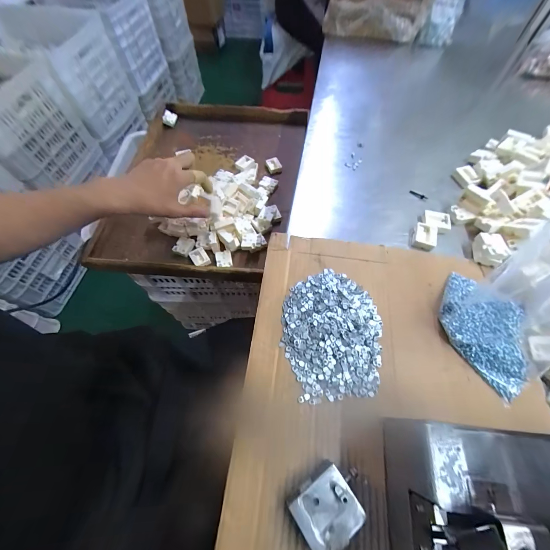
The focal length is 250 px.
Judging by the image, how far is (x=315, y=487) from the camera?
205 millimetres

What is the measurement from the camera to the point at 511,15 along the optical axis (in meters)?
0.964

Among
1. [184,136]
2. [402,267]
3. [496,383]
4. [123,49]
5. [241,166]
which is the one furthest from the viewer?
[123,49]

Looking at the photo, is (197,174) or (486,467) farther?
(197,174)

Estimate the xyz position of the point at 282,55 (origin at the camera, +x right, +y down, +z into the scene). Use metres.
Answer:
(0.051, -1.478, 1.704)

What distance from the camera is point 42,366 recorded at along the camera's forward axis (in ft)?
1.088

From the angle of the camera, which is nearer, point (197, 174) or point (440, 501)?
point (440, 501)

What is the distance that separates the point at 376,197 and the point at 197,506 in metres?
0.504

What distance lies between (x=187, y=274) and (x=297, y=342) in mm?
269

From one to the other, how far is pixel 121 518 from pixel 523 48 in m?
1.273

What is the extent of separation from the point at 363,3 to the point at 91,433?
109.7 centimetres

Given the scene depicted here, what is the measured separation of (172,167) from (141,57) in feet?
4.981

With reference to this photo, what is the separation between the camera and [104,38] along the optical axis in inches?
49.15

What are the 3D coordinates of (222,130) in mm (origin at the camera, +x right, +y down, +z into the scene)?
(-139, -389, 685)

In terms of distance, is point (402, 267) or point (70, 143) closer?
point (402, 267)

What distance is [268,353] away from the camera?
27.5 centimetres

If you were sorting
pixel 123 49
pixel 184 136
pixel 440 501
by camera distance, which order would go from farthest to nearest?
pixel 123 49 > pixel 184 136 > pixel 440 501

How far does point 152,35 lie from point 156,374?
2.009 metres

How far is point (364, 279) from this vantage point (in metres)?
0.326

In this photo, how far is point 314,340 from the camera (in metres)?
0.270

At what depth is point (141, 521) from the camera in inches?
11.79

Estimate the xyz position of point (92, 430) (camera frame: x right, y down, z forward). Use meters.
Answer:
(-0.239, 0.204, 0.332)

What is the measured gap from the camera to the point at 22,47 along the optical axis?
1.276 meters
